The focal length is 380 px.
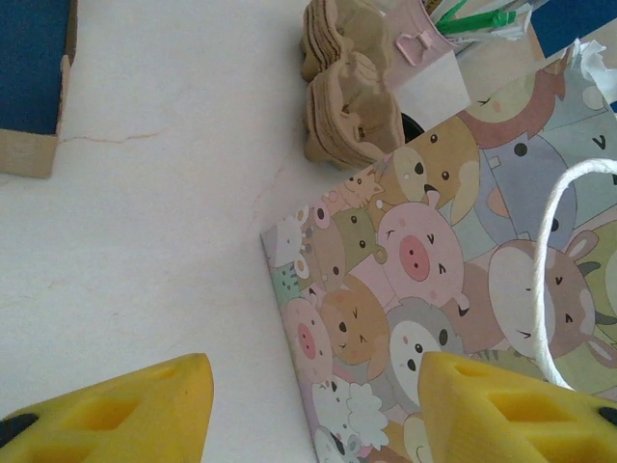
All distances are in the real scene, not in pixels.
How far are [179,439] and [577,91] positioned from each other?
182mm

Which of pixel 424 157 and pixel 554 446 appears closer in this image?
pixel 554 446

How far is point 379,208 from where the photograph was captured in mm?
235

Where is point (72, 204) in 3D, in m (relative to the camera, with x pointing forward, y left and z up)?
(0.260, 0.163, 0.018)

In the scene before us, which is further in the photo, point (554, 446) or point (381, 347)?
point (381, 347)

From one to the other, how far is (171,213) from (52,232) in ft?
0.267

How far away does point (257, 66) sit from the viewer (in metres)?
0.411

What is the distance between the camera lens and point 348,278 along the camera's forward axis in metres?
0.261

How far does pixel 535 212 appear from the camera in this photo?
0.166 m

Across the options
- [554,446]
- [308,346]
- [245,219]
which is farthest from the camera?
[245,219]

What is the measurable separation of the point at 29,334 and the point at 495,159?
0.277 meters

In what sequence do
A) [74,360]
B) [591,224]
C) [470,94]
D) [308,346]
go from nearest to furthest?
[591,224], [74,360], [308,346], [470,94]

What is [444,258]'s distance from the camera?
7.96 inches

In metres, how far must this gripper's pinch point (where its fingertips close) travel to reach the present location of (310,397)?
0.237

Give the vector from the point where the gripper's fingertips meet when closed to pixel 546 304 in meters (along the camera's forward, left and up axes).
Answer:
(0.072, -0.103, 0.003)

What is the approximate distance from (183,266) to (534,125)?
0.247m

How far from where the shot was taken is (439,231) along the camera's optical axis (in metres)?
0.204

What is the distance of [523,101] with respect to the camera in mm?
167

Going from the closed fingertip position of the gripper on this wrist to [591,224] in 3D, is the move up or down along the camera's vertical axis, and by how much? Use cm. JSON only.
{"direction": "up", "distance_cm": 3.8}

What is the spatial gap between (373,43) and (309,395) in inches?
15.46

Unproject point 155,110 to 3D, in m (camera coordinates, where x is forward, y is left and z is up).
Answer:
(0.320, 0.130, 0.102)

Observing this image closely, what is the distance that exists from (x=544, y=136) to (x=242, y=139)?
27.0 centimetres

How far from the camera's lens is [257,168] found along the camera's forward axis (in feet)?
1.214

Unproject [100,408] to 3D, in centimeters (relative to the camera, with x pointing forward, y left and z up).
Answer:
(7.1, 3.9, -3.4)

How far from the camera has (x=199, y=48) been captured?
1.208ft

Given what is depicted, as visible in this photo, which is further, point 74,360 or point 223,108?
point 223,108

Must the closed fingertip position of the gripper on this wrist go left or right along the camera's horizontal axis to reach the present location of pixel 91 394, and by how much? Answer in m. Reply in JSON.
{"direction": "left", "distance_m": 0.043}
